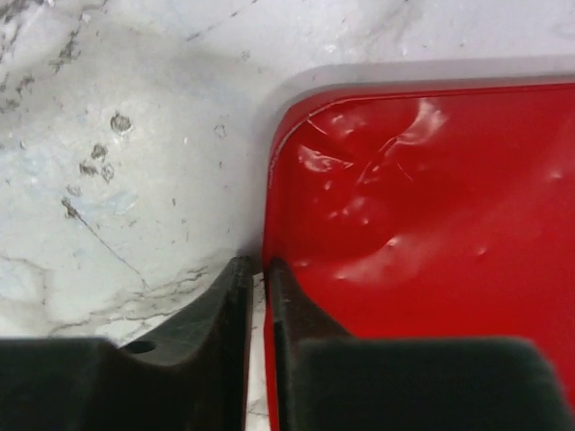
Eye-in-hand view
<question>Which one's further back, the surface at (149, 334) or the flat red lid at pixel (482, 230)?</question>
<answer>The flat red lid at pixel (482, 230)</answer>
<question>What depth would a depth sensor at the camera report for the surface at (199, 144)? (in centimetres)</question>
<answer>12.5 cm</answer>
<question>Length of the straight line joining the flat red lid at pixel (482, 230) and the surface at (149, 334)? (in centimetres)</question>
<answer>12.3 cm</answer>
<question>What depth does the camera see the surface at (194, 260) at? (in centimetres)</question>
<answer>14.8 cm</answer>
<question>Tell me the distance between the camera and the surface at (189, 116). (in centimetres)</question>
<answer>12.0 cm</answer>
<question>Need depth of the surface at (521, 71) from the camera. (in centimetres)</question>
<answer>12.4 cm</answer>
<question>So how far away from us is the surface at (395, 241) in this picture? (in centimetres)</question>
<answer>15.3 cm</answer>
